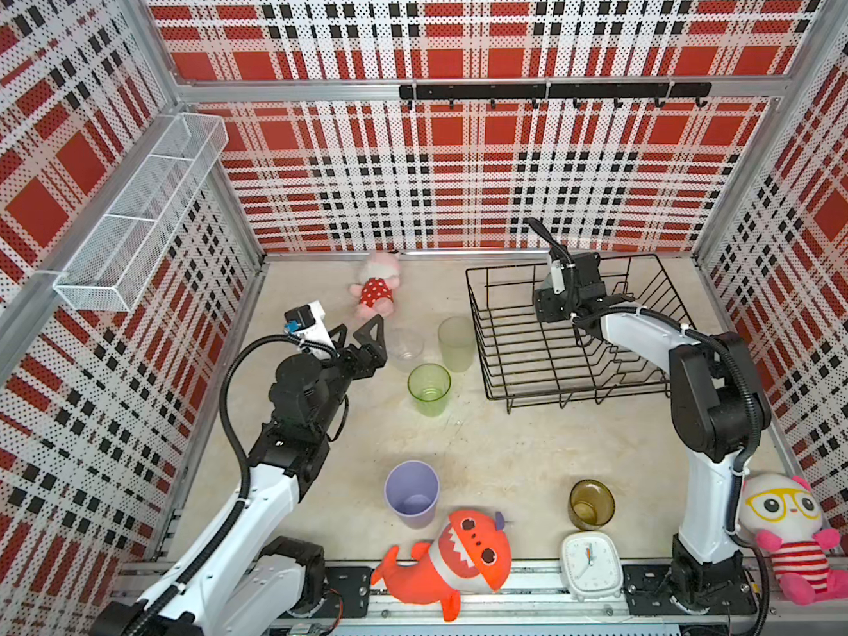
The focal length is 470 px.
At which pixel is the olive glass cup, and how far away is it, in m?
(591, 505), 0.834 m
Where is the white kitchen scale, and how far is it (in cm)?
(593, 560), 75.3 cm
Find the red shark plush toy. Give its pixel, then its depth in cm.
(474, 547), 70.9 cm
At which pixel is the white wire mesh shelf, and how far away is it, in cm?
(130, 240), 73.8 cm
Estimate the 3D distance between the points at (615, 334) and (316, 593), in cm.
58.1
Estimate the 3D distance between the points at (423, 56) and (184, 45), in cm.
43.8
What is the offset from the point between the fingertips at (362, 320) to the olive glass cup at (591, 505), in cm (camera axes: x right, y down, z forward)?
39.6, 33.0, 5.1
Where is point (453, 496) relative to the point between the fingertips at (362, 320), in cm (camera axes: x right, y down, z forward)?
15.1, 32.2, 6.8
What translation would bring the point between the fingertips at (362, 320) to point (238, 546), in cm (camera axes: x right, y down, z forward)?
-6.2, 21.4, -30.8
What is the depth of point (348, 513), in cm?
83.2
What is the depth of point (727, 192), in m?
1.107
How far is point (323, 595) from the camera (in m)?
0.735
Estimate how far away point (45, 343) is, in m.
0.642
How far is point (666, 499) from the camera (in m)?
0.849
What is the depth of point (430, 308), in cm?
113.0
